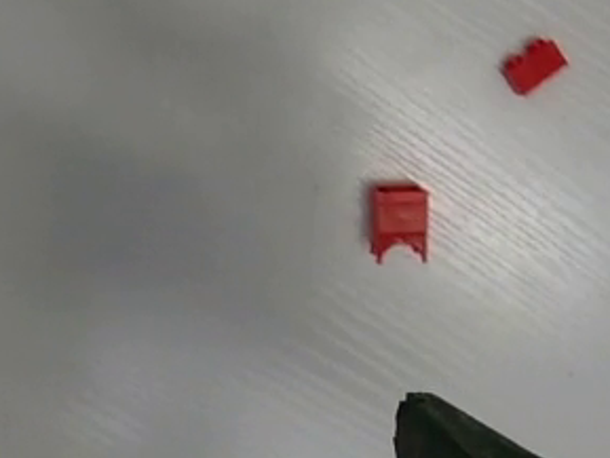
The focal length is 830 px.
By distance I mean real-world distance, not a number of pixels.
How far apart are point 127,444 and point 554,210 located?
165mm

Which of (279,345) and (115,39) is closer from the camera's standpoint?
(115,39)

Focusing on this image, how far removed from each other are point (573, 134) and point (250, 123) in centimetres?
10.2

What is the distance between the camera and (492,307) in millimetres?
284

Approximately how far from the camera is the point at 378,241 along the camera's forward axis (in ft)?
0.88

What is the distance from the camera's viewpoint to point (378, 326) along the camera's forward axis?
283 millimetres

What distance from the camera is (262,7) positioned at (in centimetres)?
26.3

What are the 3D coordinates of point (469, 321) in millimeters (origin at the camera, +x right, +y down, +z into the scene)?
(54, 31, 285)

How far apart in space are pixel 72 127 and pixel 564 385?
0.19 m

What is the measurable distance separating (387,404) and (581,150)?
10.4cm

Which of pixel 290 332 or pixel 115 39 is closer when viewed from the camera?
pixel 115 39

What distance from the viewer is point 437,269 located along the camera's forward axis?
0.28 metres

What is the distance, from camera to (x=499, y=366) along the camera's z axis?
0.29m

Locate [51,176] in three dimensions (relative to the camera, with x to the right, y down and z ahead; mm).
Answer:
(-84, -17, 269)

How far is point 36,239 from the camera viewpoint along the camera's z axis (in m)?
0.27

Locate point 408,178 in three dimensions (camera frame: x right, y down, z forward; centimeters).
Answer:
(3.2, -1.6, 27.5)

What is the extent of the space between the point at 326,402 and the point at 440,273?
5.9cm

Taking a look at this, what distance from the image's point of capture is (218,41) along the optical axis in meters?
0.26

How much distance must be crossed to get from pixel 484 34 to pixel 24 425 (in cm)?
20.2

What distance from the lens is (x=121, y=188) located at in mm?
271
